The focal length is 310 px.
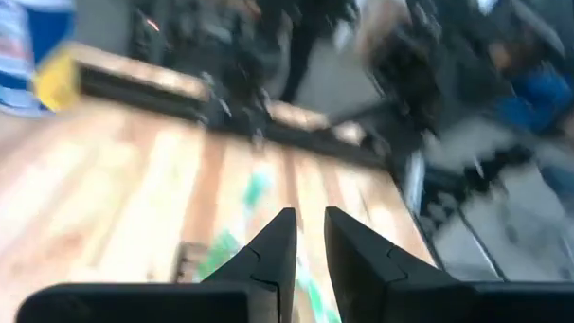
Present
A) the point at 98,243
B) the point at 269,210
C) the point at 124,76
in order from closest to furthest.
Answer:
the point at 98,243 < the point at 269,210 < the point at 124,76

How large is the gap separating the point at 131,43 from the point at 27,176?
2200 mm

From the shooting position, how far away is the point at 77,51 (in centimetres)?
63.6

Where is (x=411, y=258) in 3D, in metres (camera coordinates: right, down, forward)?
(0.028, 0.022, 0.069)

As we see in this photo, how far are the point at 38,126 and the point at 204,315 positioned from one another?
53.7 cm

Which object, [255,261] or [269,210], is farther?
[269,210]

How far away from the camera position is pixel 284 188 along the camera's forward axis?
0.521m

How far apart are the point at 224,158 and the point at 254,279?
18.97 inches

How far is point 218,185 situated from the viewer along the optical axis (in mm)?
472

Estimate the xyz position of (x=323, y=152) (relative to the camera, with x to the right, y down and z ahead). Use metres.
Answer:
(0.076, -0.018, 0.644)

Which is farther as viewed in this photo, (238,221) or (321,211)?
(321,211)

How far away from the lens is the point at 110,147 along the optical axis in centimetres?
45.6

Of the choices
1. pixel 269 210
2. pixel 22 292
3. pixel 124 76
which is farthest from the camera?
pixel 124 76

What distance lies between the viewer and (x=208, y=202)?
43.8cm

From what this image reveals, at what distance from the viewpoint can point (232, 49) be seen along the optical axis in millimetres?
518

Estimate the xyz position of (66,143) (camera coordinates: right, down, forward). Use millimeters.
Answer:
(-313, -26, 431)

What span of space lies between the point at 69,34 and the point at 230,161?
11.58 inches

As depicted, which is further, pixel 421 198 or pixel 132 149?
pixel 421 198

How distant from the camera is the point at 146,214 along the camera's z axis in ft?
1.260

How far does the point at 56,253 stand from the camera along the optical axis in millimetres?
309

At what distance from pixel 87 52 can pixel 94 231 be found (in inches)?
18.98

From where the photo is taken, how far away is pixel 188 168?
480 millimetres

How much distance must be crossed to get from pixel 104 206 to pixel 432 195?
65.7 cm
